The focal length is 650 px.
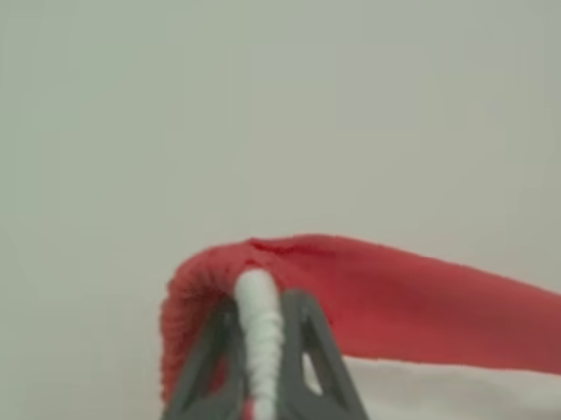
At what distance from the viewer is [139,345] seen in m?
0.26

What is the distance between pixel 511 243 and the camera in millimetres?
378

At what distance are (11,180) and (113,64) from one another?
5.7 cm

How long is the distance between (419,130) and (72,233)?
18.1 cm

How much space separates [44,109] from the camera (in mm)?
235

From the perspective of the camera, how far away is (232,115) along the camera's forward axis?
0.883 feet

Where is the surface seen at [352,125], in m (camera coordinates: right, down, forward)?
(0.033, -0.038, 0.303)

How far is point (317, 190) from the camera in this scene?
0.957 ft

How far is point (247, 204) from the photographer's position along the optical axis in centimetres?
27.5

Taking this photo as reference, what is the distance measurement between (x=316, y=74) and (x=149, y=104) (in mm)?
78

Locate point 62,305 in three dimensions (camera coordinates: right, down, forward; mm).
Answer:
(-83, 36, 242)

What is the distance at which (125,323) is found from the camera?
0.25 m

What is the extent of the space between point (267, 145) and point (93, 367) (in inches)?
4.59

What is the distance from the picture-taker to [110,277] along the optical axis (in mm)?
250

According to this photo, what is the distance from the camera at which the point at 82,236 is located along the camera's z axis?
9.60 inches

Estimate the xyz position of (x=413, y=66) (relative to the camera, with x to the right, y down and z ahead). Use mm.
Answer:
(66, -70, 333)
